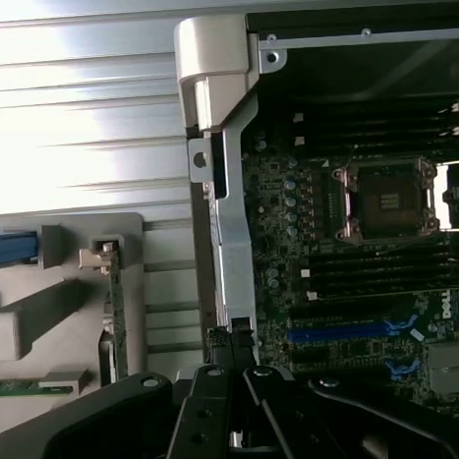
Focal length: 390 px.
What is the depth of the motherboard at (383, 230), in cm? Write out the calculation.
True span: about 26.2 cm
Edge pixels: (383, 101), (383, 386)
Span in pixels = 386 - 101 = 285 px
Depth = focal length * true span / span in pixels = 390 * 26.2 / 285 = 35.9 cm
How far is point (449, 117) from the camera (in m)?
0.34
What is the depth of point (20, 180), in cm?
36.8
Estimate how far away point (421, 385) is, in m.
0.36
